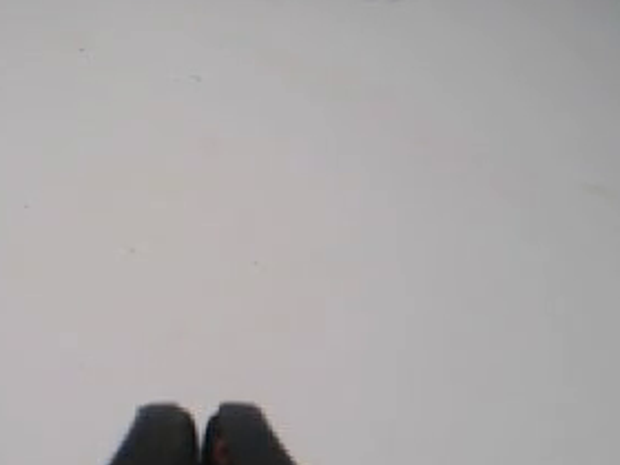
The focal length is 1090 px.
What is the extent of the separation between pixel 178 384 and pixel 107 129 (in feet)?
0.654

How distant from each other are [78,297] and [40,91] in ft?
0.627

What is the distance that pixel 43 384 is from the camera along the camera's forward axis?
38.8 cm

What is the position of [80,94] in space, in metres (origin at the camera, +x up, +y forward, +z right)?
(0.075, 0.583, -0.124)

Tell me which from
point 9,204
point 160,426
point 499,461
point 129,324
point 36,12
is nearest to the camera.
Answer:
point 160,426

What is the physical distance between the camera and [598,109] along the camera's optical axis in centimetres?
59.5

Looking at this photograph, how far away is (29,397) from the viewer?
382mm

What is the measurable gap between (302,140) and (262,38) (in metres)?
0.127

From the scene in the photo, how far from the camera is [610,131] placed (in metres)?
0.574

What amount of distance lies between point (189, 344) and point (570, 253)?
0.564ft

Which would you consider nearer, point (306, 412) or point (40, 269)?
point (306, 412)

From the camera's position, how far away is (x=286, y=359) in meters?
0.408

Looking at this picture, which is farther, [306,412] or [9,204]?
[9,204]

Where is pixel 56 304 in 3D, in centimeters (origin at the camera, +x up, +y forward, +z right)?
(-2.9, 42.8, -10.1)

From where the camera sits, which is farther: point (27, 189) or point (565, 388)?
point (27, 189)

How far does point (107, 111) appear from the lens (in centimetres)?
56.7

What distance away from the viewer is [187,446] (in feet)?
0.340

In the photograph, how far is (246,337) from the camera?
0.417 meters

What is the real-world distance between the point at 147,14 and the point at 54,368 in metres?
0.342

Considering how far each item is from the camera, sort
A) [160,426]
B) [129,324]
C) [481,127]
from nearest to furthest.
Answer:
[160,426]
[129,324]
[481,127]

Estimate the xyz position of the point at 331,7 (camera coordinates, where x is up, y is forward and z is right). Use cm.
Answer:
(14.3, 70.2, 1.3)

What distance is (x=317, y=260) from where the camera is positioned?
46.4cm

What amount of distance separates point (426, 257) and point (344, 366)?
82mm
